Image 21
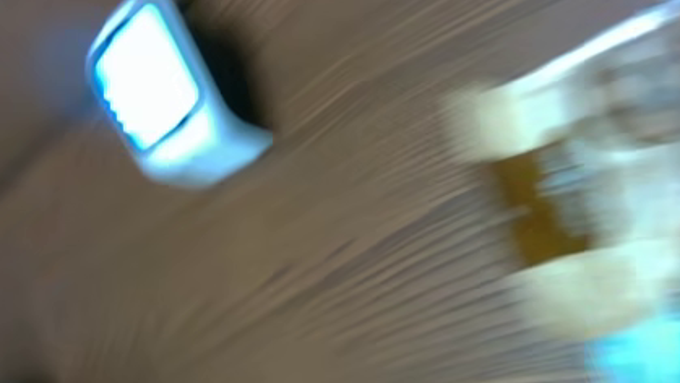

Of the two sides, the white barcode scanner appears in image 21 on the left.
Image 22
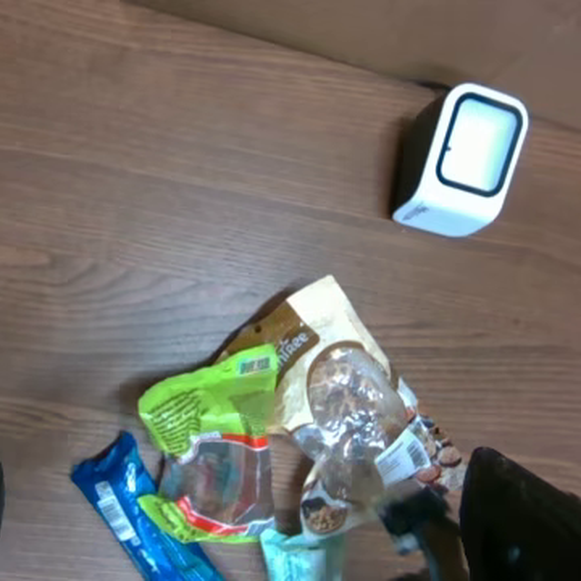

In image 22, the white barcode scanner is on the right.
